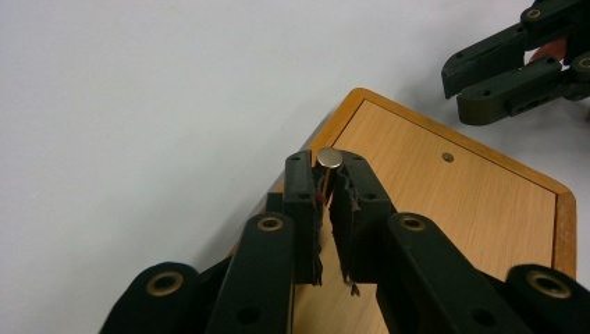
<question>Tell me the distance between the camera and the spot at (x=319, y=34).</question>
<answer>Roughly 9.2 inches</answer>
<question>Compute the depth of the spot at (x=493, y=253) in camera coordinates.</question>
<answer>Roughly 4.8 inches</answer>
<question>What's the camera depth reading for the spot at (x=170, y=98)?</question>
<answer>Roughly 7.1 inches</answer>
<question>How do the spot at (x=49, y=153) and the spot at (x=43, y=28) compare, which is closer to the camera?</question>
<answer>The spot at (x=49, y=153)</answer>
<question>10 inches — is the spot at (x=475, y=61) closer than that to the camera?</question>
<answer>Yes</answer>
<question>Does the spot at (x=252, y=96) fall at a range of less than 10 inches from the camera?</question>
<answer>Yes</answer>
